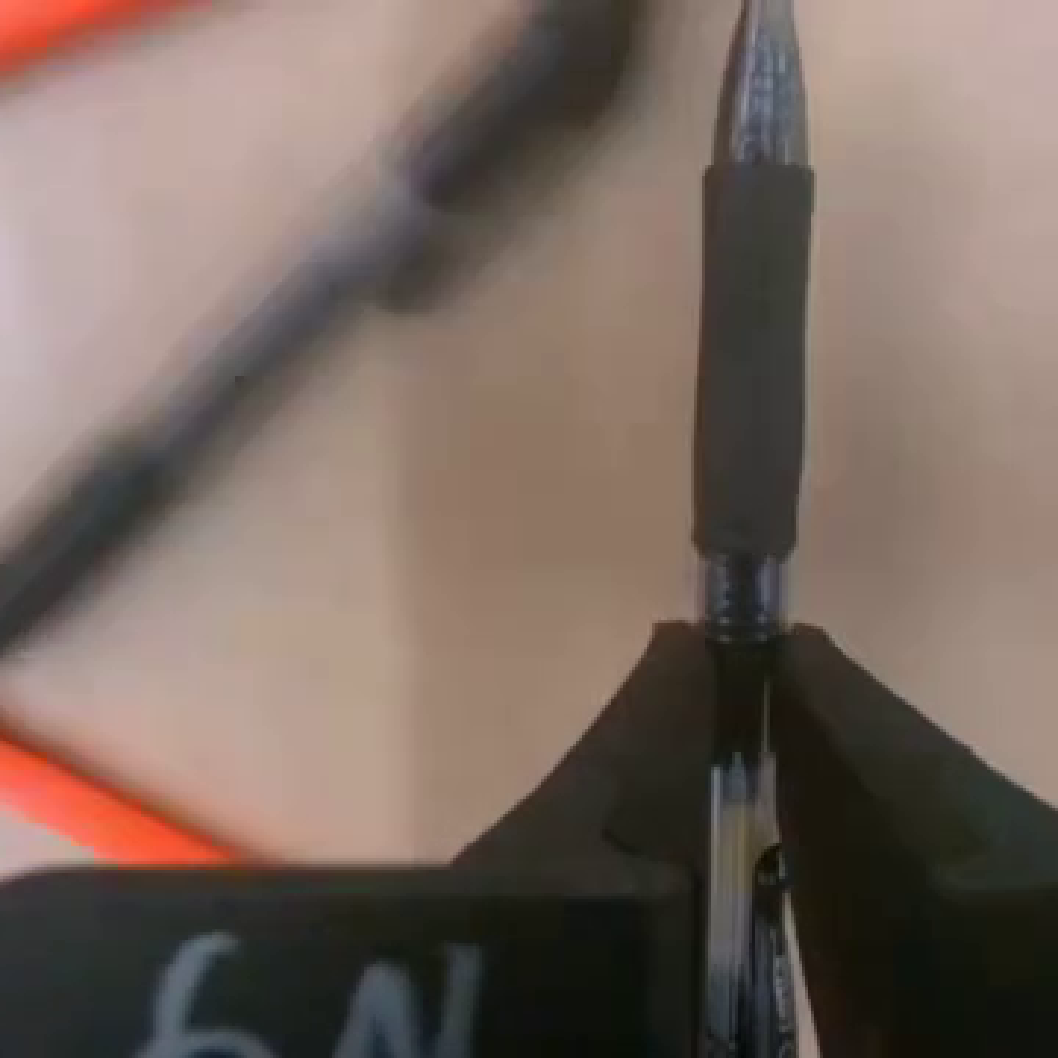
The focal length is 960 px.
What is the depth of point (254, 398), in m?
0.12
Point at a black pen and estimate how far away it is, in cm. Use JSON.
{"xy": [545, 89], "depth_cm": 10.4}
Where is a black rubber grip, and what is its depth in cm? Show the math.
Position in the image: (759, 195)
Opposite edges: (743, 553), (761, 166)
Size in pixels = √((761 − 743)² + (553 − 166)²) = 387 px
Physical size ≈ 3.8 cm
Distance = focal length × physical size / size in pixels = 960 × 3.8 / 387 = 9.4 cm
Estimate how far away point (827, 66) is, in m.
0.10
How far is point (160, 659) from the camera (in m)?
0.13
